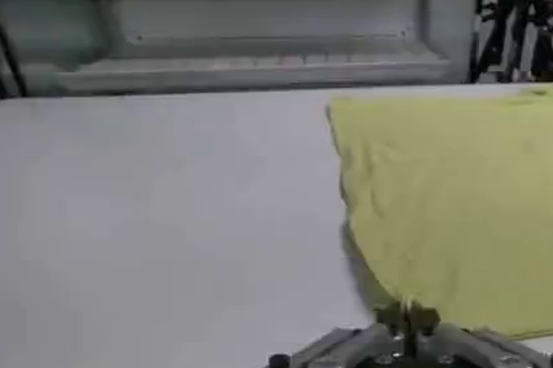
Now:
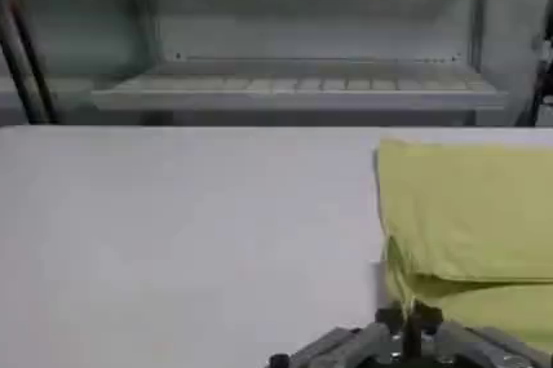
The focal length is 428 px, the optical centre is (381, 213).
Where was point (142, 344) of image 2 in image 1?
[171, 218]
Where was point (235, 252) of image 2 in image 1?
[224, 171]
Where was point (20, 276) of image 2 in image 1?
[72, 191]
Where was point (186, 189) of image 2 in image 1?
[179, 137]
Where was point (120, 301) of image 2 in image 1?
[149, 200]
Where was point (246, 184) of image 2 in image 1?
[225, 131]
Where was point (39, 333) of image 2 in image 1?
[100, 217]
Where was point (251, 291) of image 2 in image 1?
[239, 190]
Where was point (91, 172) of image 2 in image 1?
[99, 129]
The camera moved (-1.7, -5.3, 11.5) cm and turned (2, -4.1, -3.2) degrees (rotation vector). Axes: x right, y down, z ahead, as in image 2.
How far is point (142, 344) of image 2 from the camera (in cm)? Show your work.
Match in image 1: (171, 218)
Lens distortion: small
Corrected for the turn = (171, 218) rotated by (-2, 4.1, 3.2) degrees = (207, 222)
Shift in y = 222 - 344 = -122 px
Pixels from centre = 222 - 213 = 9 px
Depth = (focal length * move down - pixels from centre * move ahead) / shift = (428 * (-5.3) - 9 * 11.5) / (-122) = (-2268.4 - 103.5) / (-122) = -2371.9 / (-122) = 19.4 cm
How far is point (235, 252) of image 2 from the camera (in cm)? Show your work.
Match in image 1: (224, 171)
Lens distortion: small
Corrected for the turn = (224, 171) rotated by (-2, 4.1, 3.2) degrees = (260, 179)
Shift in y = 179 - 252 = -73 px
Pixels from centre = 179 - 213 = -34 px
Depth = (focal length * move down - pixels from centre * move ahead) / shift = (428 * (-5.3) - (-34) * 11.5) / (-73) = (-2268.4 - (-391)) / (-73) = -1877.4 / (-73) = 25.7 cm
